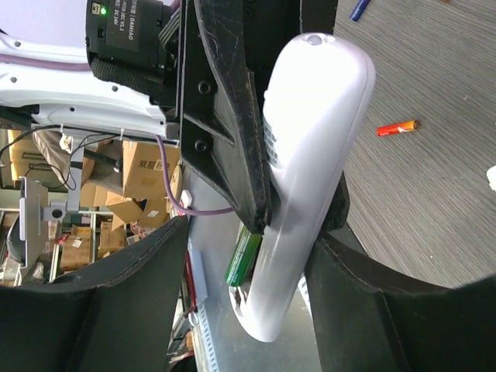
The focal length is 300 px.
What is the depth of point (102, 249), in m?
3.988
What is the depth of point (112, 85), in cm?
29.0
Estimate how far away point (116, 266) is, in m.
0.082
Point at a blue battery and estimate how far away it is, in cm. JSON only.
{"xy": [359, 11], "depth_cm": 36.4}
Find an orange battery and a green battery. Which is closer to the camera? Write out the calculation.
Orange battery: at (411, 125), depth ≈ 29.2 cm
Green battery: at (249, 242), depth ≈ 13.6 cm
Compare the depths: 13.6 < 29.2
Answer: green battery
